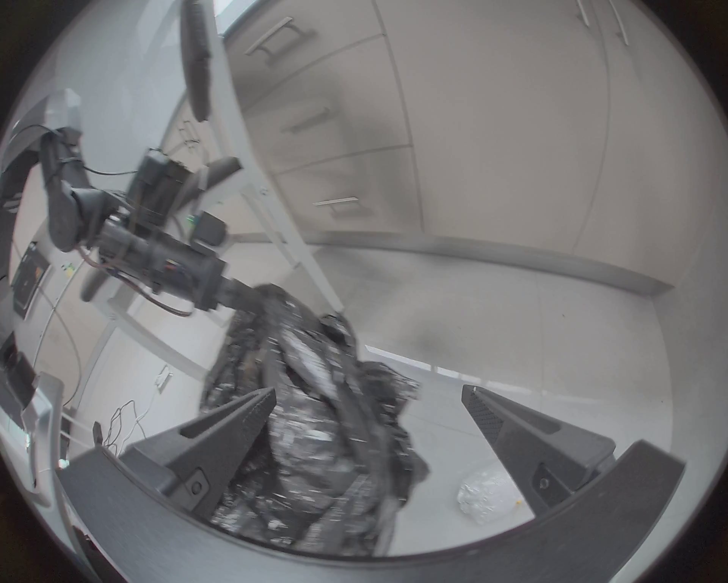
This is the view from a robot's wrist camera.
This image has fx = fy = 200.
(1) How far into the scene is pixel column 294, row 276, counting from the camera, in mm? Digits only.
Solution: 720
(2) How much deeper does pixel column 315, row 189 sit in the image than pixel column 491, row 166, in mm? Digits only.
Solution: 231
(3) Which is farther out, pixel column 501, row 403 or pixel column 512, row 303?
Solution: pixel column 512, row 303
